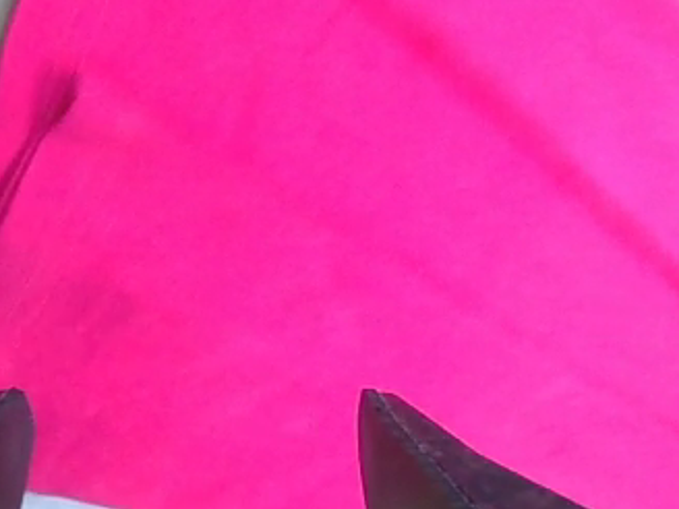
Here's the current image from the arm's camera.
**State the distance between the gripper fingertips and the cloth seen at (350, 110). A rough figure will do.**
Around 0.14 m.

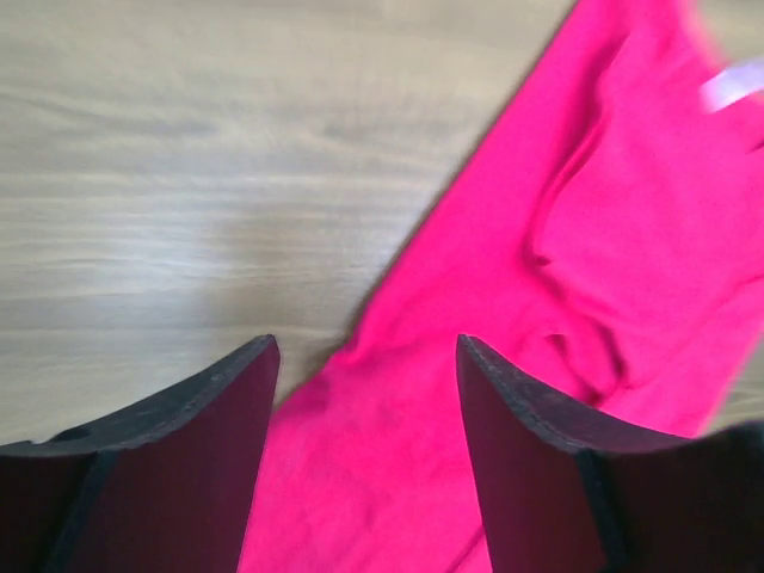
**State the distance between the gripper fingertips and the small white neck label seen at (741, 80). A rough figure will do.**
Around 0.36 m.

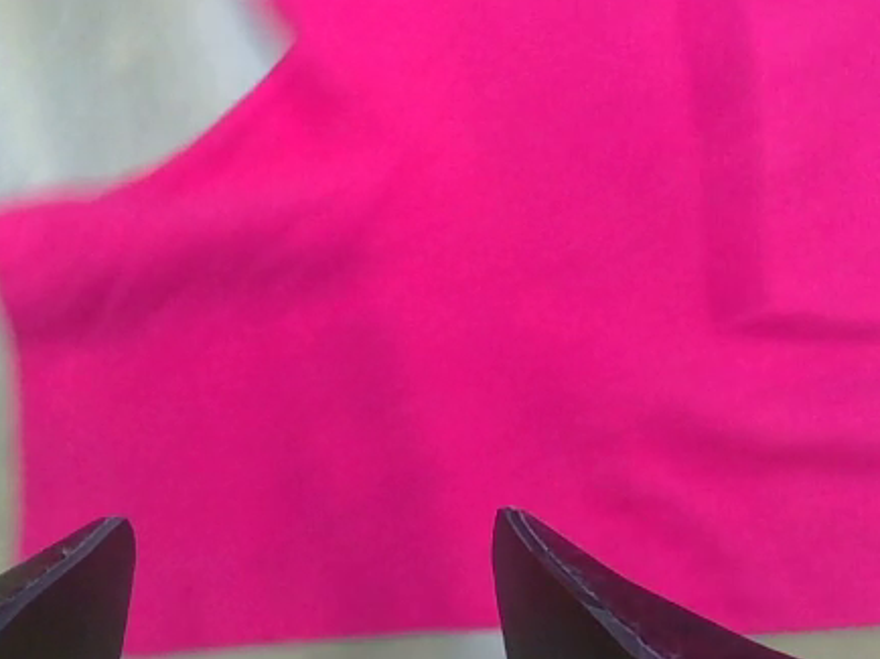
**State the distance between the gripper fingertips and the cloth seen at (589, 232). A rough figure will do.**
Around 0.16 m.

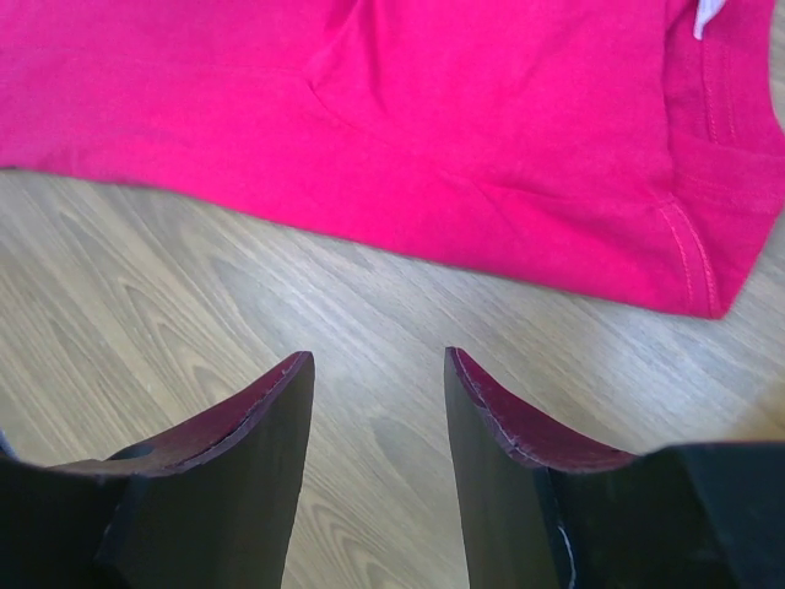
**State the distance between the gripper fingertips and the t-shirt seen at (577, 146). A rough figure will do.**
Around 0.17 m.

